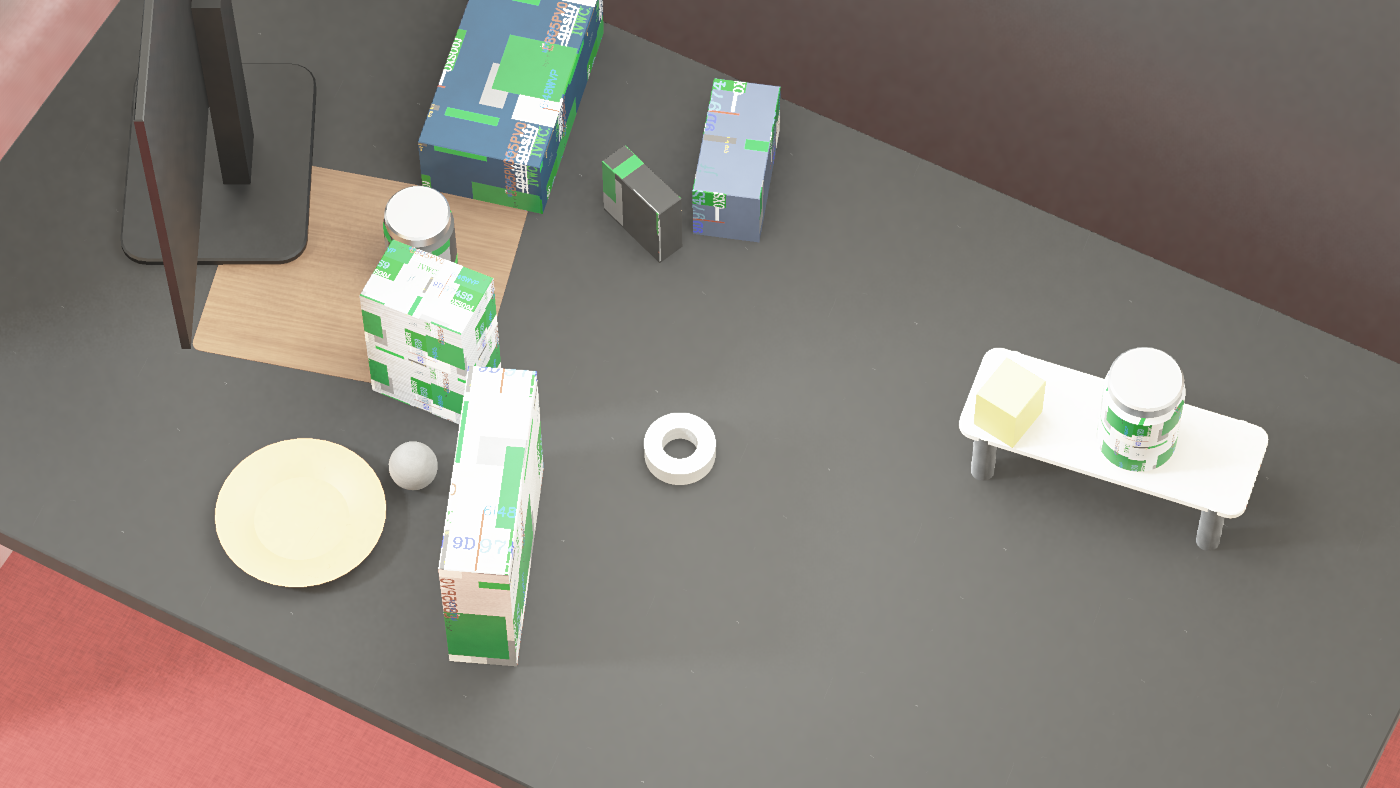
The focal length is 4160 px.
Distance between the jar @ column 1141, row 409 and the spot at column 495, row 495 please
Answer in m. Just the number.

0.55

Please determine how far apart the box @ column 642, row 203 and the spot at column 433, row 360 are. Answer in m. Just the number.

0.25

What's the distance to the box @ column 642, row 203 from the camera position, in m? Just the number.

3.72

